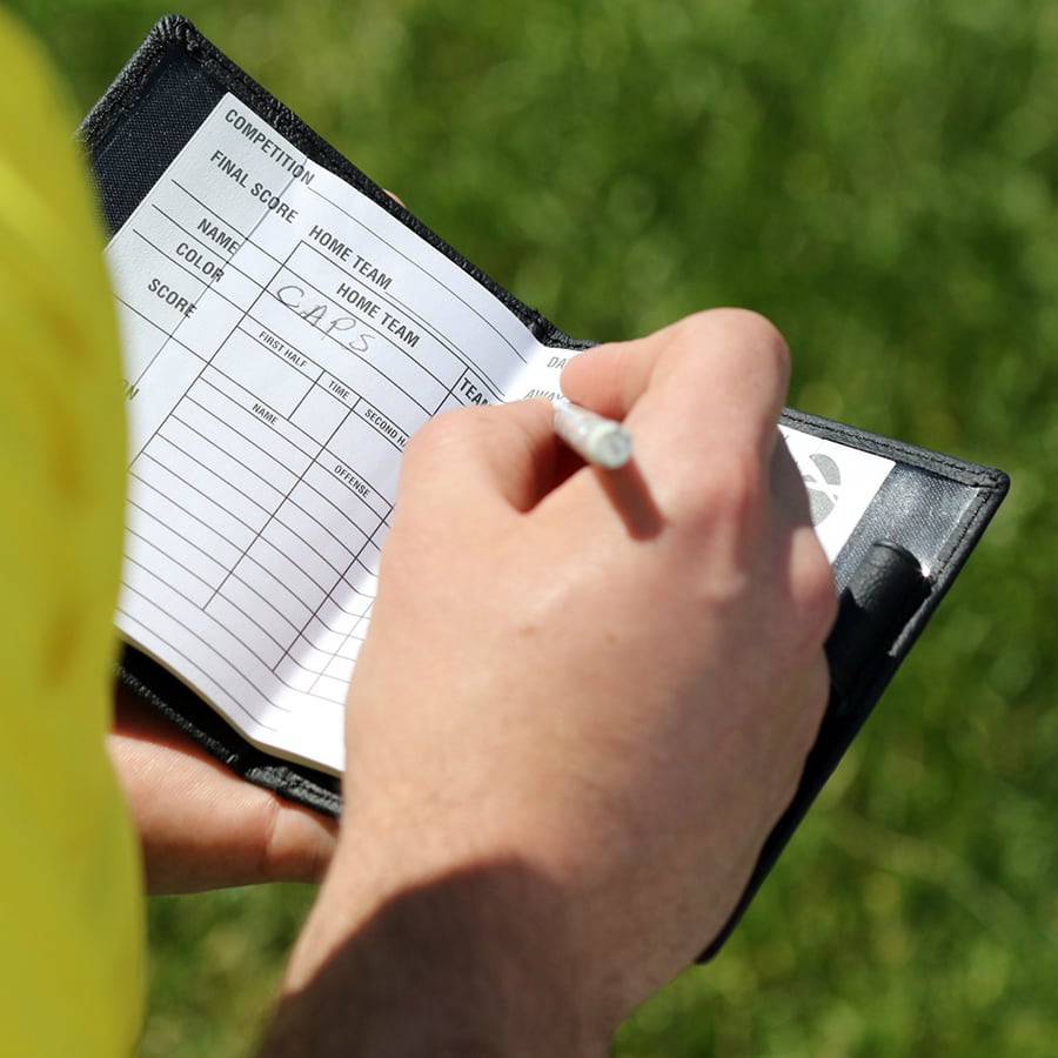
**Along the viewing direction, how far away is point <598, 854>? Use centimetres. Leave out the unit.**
32.7

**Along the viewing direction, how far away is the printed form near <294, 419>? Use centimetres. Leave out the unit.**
40.1

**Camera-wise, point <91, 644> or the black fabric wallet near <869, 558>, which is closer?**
point <91, 644>

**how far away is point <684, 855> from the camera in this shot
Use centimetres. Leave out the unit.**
33.7

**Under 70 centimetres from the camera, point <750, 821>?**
Yes

